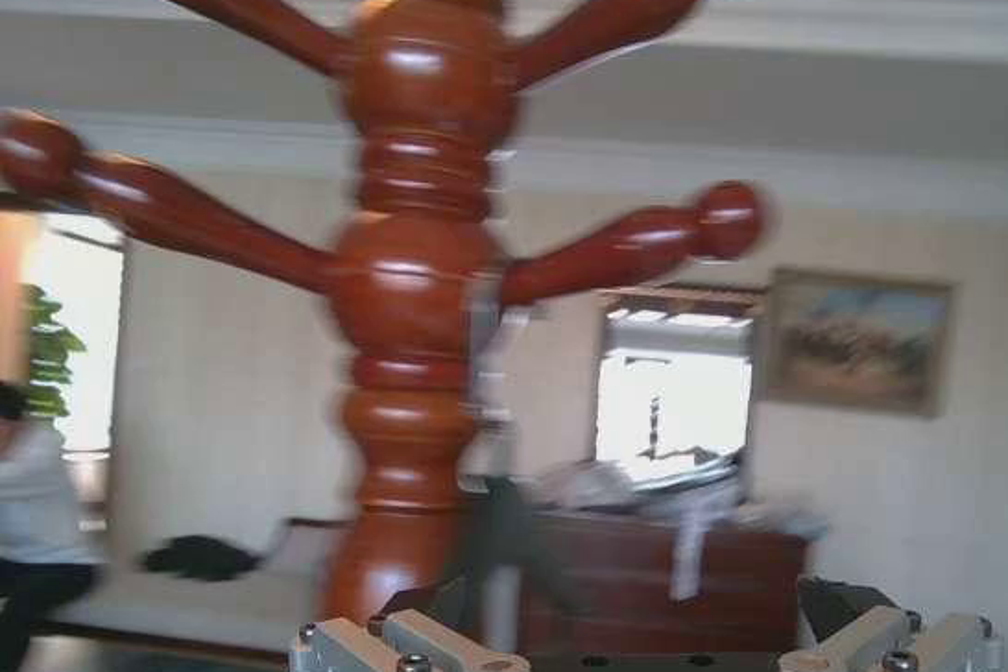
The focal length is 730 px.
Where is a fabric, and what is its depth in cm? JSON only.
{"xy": [39, 499], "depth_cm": 265.7}
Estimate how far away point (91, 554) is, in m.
2.865
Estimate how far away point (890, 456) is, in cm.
329.0
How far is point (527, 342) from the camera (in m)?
3.404
